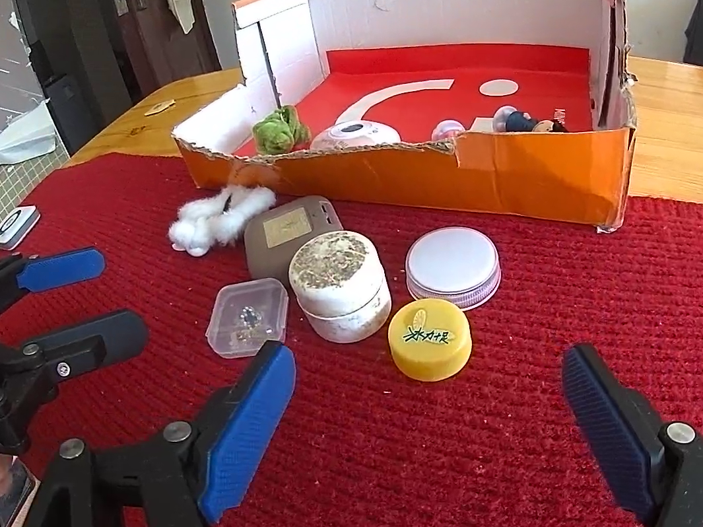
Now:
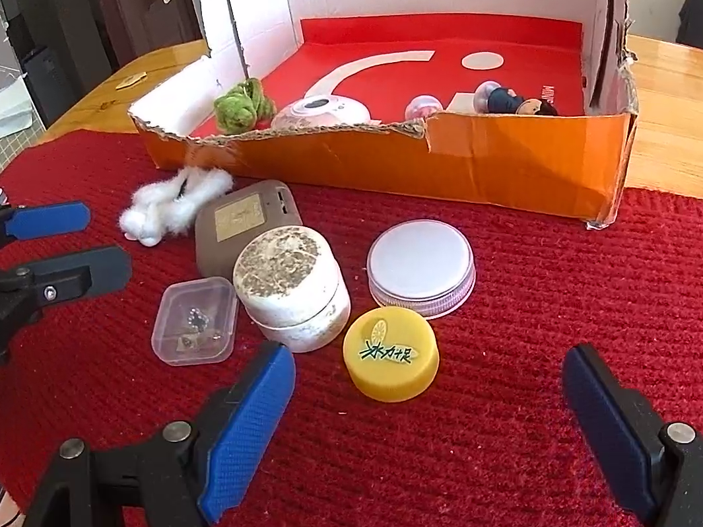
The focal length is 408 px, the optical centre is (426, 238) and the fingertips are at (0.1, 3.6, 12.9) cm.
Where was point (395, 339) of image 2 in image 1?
[434, 324]
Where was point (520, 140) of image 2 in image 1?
[536, 155]
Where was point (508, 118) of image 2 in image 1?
[525, 135]
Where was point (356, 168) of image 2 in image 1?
[392, 183]
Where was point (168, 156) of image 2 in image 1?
[211, 175]
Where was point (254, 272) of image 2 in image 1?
[309, 269]
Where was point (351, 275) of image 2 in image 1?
[390, 277]
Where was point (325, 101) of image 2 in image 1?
[359, 126]
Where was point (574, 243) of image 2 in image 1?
[587, 245]
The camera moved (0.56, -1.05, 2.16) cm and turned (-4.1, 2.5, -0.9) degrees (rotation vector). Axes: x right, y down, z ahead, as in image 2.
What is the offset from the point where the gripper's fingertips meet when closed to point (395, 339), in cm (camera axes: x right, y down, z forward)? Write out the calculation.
Same point in image 1: (434, 324)
Lens distortion: small
Without the rotation = (434, 324) rotated by (4.1, -2.5, 0.9) degrees = (415, 294)
Shift in y = 294 - 339 = -45 px
Pixels from centre = 294 - 238 = 56 px
Depth = (focal length × move down - pixels from centre × move ahead) / shift = (408 × (-1.05) - 56 × 2.16) / (-45) = (-428.4 - 120.96) / (-45) = -549.36 / (-45) = 12.2 cm
Right of the camera = (x - centre x) × depth / focal length = (395 - 426) × 12.2 / 408 = -0.9 cm
Down from the camera = (y - centre y) × depth / focal length = (339 - 238) × 12.2 / 408 = 3.0 cm
Offset = (right, down, depth) - fingertips = (-0.9, 3.0, 12.2) - (0.1, 3.6, 12.9) = (-1.0, -0.6, -0.7) cm
Between the fingers? yes
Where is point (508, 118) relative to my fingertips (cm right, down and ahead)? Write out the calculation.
Same point in image 1: (525, 135)
Lens distortion: small
Without the rotation = (525, 135) rotated by (4.1, -2.5, 0.9) degrees = (510, 106)
Shift in y = 106 - 118 = -12 px
Pixels from centre = 106 - 238 = -132 px
Depth = (focal length × move down - pixels from centre × move ahead) / shift = (408 × (-1.05) - (-132) × 2.16) / (-12) = (-428.4 - (-285.12)) / (-12) = -143.28 / (-12) = 11.9 cm
Right of the camera ≈ 2.5 cm
Down from the camera ≈ -3.7 cm
Offset = (right, down, depth) - fingertips = (2.5, -3.7, 11.9) - (0.1, 3.6, 12.9) = (2.4, -7.3, -1.0) cm
Between the fingers? no
